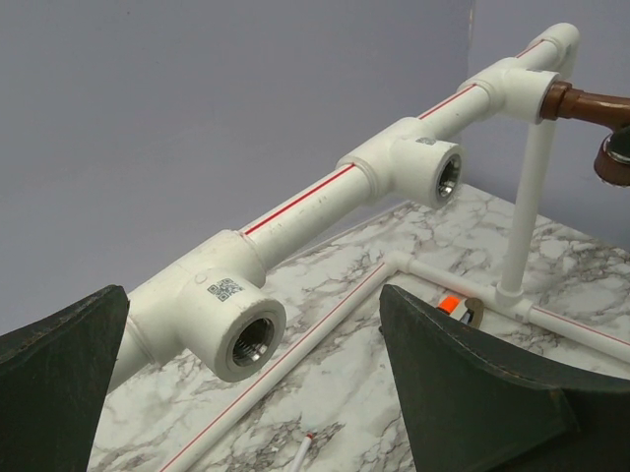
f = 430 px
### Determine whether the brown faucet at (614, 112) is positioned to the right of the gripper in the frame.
yes

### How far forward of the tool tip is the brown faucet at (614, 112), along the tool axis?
0.161 meters more.

